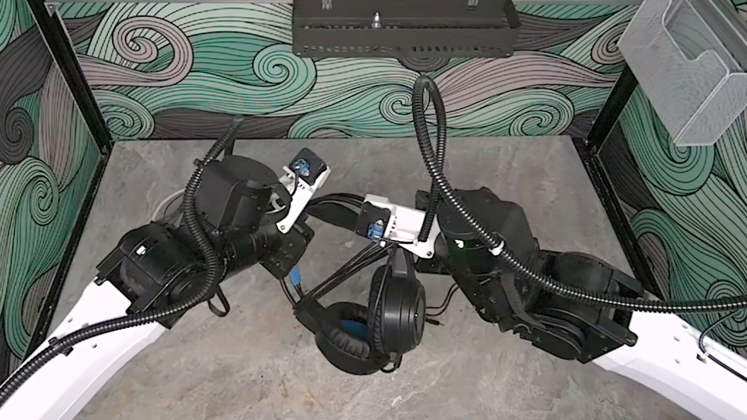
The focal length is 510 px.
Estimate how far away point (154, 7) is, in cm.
102.9
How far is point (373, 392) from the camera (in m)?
0.86
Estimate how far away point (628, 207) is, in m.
1.17
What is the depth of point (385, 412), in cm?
84.0
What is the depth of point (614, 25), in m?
1.07
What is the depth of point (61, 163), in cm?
110.0
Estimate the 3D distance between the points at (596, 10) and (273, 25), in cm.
65.3
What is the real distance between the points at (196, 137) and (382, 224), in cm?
85.1
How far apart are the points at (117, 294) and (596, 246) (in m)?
0.96
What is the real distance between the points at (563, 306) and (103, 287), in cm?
38.3
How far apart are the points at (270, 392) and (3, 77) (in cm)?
71.9
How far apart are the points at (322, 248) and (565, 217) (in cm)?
53.0
